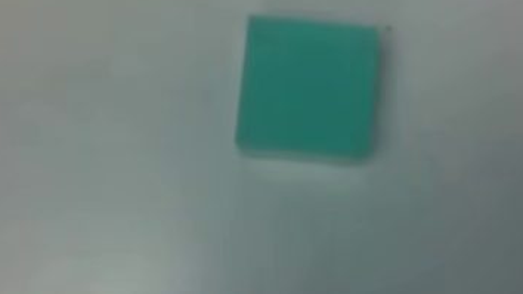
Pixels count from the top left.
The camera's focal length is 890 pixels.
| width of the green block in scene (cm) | 4 |
